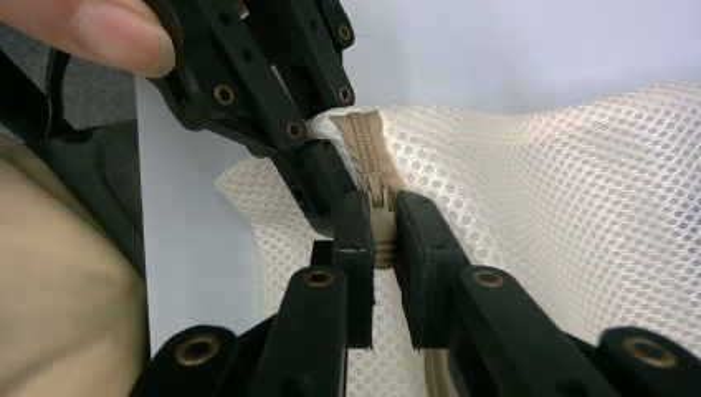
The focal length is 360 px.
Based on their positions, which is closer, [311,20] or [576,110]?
[311,20]

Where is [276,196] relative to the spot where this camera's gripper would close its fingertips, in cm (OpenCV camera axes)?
(-3.4, -0.9, 1.2)

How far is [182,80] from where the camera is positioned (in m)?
0.089

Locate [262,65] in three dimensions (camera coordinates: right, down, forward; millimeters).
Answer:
(-24, -36, 97)

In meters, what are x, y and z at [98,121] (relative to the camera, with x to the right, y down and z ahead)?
(-0.578, -0.180, 0.822)

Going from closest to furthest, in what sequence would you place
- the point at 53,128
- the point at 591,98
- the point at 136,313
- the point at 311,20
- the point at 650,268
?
the point at 311,20 < the point at 650,268 < the point at 591,98 < the point at 136,313 < the point at 53,128

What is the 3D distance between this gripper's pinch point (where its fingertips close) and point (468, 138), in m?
0.040

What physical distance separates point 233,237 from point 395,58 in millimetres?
120

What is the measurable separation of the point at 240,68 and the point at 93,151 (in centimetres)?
22.2

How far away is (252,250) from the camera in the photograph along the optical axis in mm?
157

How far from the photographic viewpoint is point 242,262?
15.6cm

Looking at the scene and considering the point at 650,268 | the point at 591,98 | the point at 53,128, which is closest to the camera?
the point at 650,268

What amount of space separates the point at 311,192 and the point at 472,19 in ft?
0.512

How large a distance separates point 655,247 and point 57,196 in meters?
0.307

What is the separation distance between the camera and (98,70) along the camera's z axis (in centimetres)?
85.8

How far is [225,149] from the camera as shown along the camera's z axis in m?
0.169

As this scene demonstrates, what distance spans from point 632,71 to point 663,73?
16 millimetres

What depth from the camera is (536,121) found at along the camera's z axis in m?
0.152

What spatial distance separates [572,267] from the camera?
0.145 meters

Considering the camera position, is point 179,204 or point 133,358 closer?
point 179,204

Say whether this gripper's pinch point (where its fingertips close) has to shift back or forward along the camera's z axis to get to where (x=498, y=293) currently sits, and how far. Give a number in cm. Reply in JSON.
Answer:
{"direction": "back", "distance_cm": 4.9}

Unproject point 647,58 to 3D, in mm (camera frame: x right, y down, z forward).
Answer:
(159, -75, 190)

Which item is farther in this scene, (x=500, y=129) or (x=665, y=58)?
(x=665, y=58)

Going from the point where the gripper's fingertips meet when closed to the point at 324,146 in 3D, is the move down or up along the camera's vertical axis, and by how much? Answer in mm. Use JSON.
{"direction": "up", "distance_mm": 22}

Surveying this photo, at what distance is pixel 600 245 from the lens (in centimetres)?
14.5

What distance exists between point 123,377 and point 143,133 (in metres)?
0.133

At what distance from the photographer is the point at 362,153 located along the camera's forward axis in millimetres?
95
